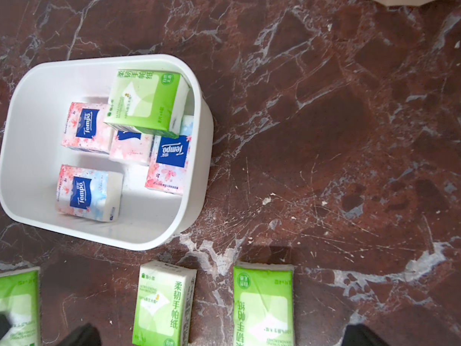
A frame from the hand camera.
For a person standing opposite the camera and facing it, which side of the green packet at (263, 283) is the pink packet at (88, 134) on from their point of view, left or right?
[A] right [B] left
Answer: A
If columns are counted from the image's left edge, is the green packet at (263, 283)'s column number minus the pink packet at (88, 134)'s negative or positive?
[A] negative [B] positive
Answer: B
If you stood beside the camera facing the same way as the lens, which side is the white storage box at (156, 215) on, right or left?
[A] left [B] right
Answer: A
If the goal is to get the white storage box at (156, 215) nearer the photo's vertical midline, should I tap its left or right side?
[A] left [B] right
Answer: A
